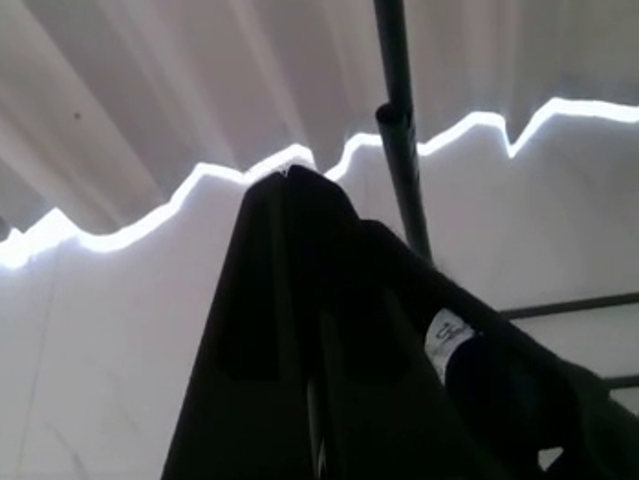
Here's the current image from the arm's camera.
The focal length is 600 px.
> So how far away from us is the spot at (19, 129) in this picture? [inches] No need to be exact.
44 in
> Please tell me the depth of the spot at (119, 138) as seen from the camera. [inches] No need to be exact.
50 in
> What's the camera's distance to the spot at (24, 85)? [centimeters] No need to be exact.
106 cm
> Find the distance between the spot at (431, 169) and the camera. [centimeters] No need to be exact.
130 cm
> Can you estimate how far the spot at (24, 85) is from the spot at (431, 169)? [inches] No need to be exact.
33 in
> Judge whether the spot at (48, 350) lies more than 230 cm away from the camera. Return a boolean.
false
